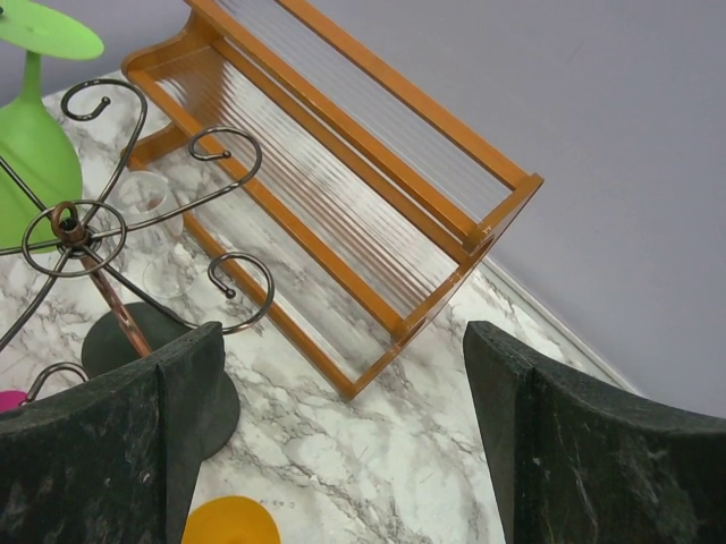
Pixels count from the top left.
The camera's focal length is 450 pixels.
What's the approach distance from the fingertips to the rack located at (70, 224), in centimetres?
11.0cm.
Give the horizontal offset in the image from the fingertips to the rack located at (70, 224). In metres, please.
0.165m left.
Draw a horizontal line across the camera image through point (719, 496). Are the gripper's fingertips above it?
Yes.
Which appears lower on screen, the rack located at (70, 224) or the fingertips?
The fingertips.
